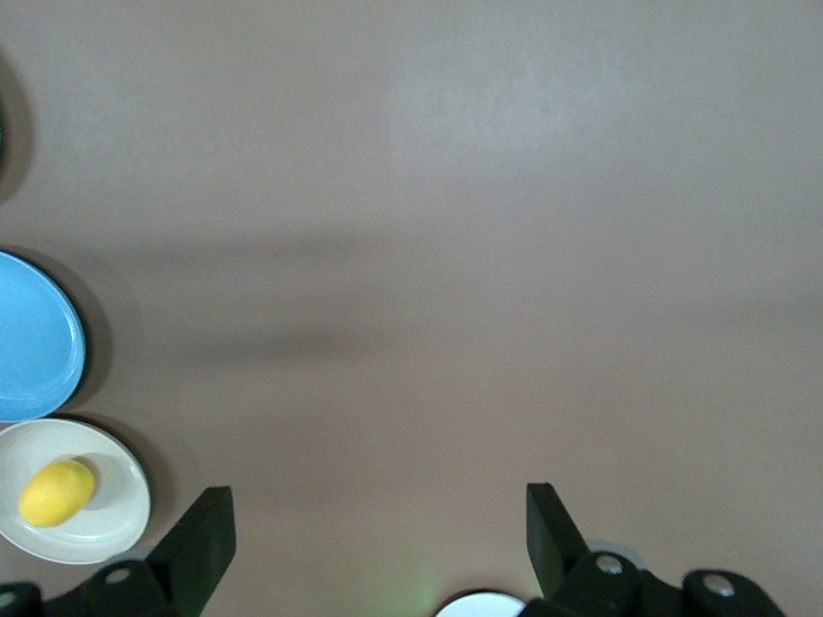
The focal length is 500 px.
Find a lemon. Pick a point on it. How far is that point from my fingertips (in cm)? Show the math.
Where the fingertips would meet: pixel (381, 491), depth: about 16.4 cm
Lemon: pixel (58, 491), depth: about 53.0 cm
Forward = object depth - fingertip depth = 53.0 - 16.4 = 36.6 cm
Right of the fingertips: about -37.2 cm
Down from the fingertips: about 13.5 cm
Total distance = sqrt(forward^2 + right^2 + down^2) = sqrt(36.6^2 + (-37.2)^2 + 13.5^2) = 53.9 cm
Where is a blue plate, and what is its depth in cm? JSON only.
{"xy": [41, 330], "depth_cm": 53.0}
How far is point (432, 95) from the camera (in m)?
0.474
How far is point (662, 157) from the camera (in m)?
0.487
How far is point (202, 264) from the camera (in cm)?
52.3
